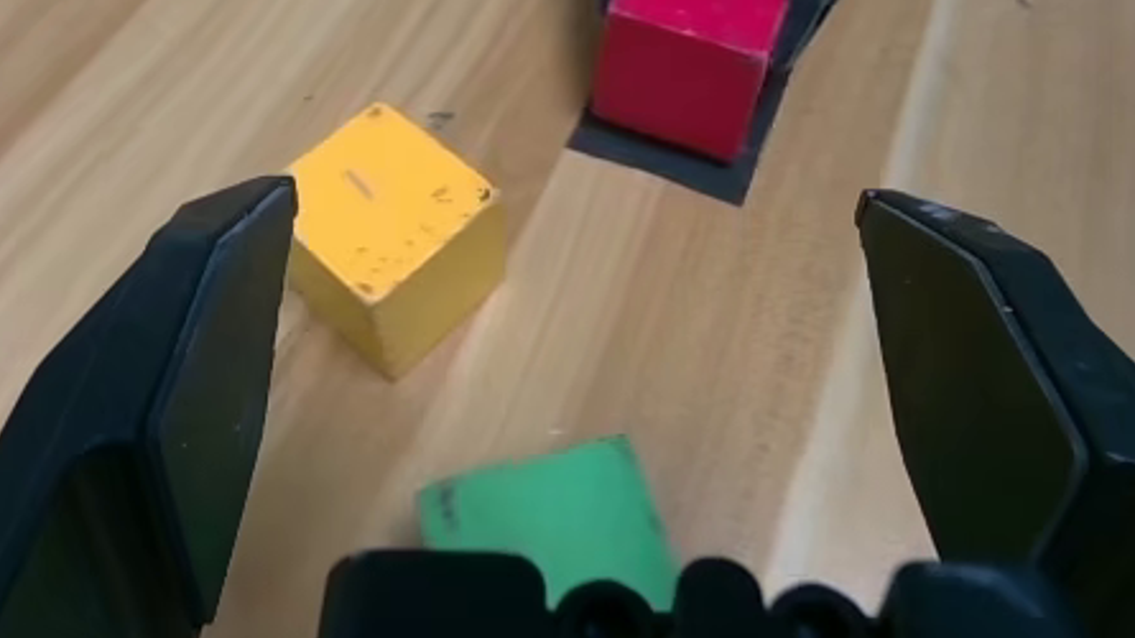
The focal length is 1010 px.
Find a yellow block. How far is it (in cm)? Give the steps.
Position in the image: (401, 230)
Edges: (309, 153), (467, 312)
Apparent size = √((467 - 309)² + (312 - 153)²) = 224 px
True size ≈ 5.1 cm
Distance = focal length · true size / apparent size = 1010 · 5.1 / 224 = 23.0 cm
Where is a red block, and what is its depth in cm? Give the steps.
Position in the image: (697, 8)
Edges: (611, 9), (769, 60)
Apparent size = √((769 - 611)² + (60 - 9)²) = 166 px
True size ≈ 3.9 cm
Distance = focal length · true size / apparent size = 1010 · 3.9 / 166 = 23.7 cm
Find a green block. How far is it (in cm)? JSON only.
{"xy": [572, 511], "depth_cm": 17.2}
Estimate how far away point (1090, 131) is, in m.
0.272
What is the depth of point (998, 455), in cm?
8.9
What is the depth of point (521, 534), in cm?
17.0
